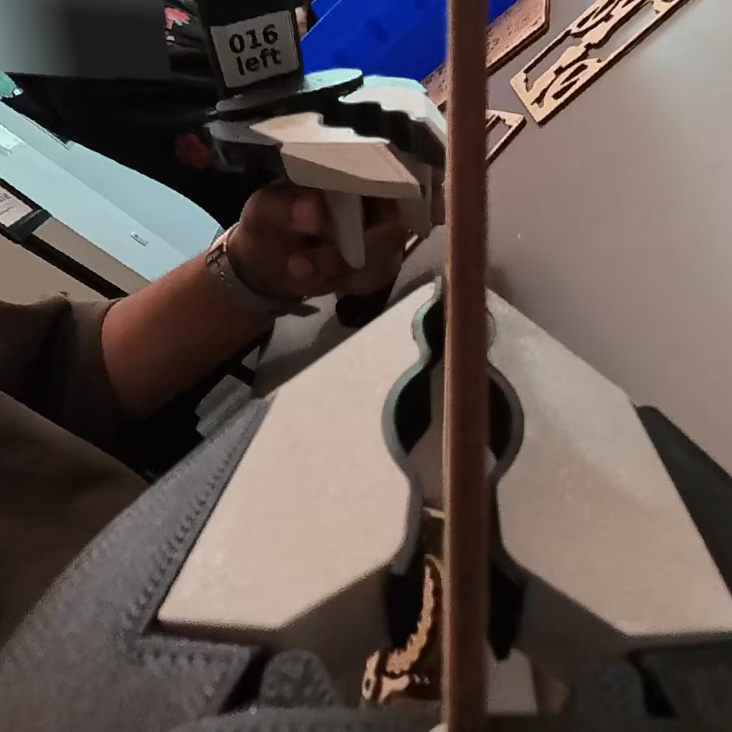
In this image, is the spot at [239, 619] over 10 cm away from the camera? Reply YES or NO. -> NO
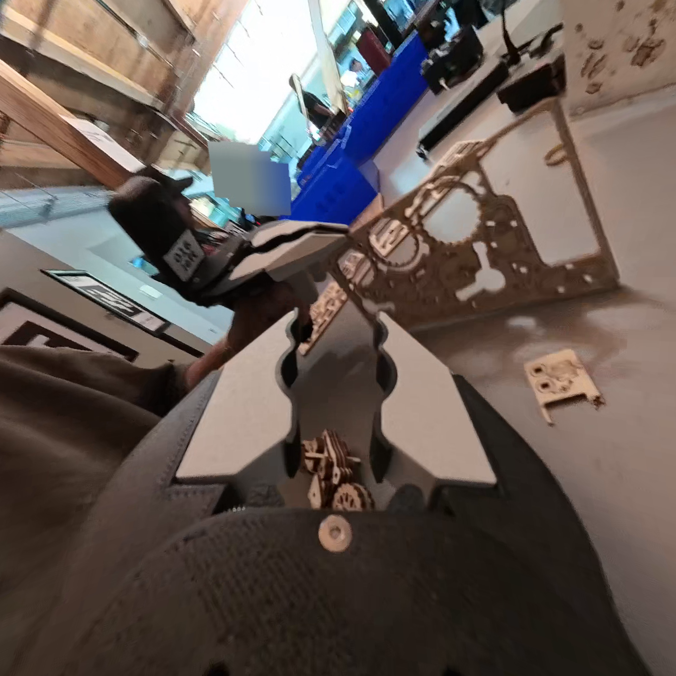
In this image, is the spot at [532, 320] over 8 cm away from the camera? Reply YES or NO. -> YES
